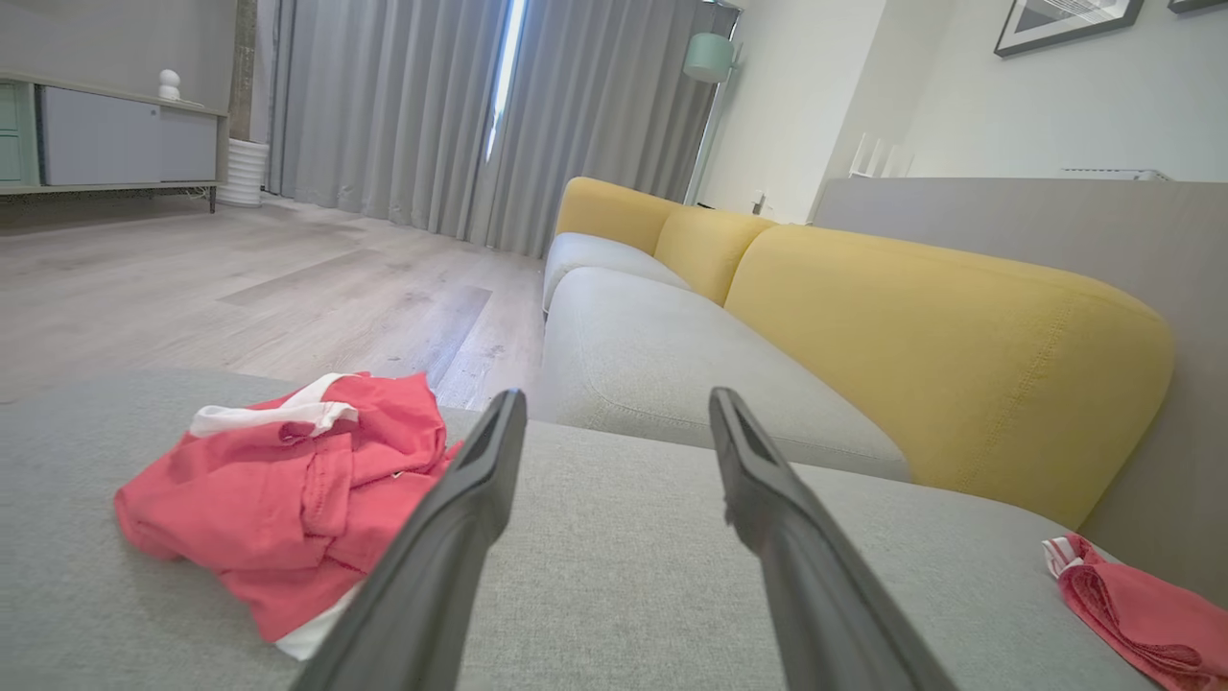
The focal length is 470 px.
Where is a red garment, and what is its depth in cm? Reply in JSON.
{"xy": [279, 505], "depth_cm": 19.4}
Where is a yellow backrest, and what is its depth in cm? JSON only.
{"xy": [1000, 358], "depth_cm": 68.3}
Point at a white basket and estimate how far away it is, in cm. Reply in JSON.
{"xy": [249, 154], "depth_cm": 249.4}
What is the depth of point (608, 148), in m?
3.414
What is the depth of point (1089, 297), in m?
0.637
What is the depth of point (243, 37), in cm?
239.3
